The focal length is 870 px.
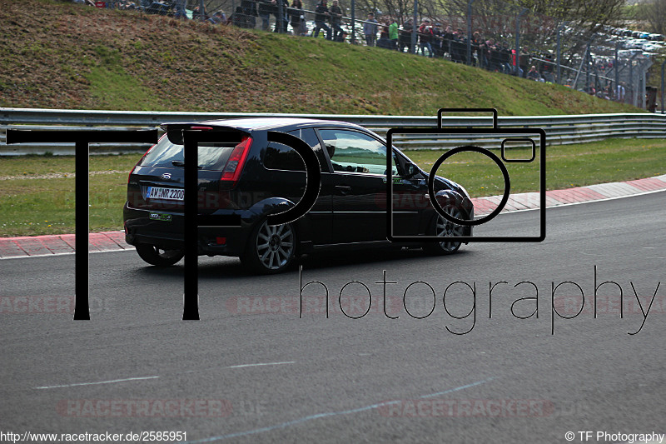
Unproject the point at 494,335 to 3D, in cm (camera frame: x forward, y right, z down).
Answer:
(638, 118, 83)

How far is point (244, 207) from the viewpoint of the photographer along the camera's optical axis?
848 centimetres

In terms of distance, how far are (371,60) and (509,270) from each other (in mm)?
26457

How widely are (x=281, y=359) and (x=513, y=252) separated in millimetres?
5376

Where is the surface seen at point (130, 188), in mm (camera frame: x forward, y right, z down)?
(9094, -2111, -347)

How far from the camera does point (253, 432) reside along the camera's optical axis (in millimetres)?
4305

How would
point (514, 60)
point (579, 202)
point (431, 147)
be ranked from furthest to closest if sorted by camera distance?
point (514, 60), point (431, 147), point (579, 202)

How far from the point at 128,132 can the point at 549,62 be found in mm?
33522

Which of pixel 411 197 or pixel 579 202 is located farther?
pixel 579 202

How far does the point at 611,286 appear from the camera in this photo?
8305 millimetres

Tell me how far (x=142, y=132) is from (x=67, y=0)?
27835mm

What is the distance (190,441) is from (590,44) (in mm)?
33954

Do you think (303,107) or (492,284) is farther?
(303,107)

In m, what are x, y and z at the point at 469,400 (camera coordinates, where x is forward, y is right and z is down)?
(4.83, 0.75, 0.98)

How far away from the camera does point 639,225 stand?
13.0 m

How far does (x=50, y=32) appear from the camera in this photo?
90.4 feet

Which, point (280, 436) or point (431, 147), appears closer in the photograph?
point (280, 436)

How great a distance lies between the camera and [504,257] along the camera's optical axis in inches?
395

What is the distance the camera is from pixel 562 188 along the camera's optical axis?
57.6 ft

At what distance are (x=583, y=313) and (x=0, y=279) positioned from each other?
548 cm

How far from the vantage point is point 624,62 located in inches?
1471

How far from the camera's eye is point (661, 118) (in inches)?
1363

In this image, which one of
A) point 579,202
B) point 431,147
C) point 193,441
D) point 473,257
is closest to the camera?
point 193,441
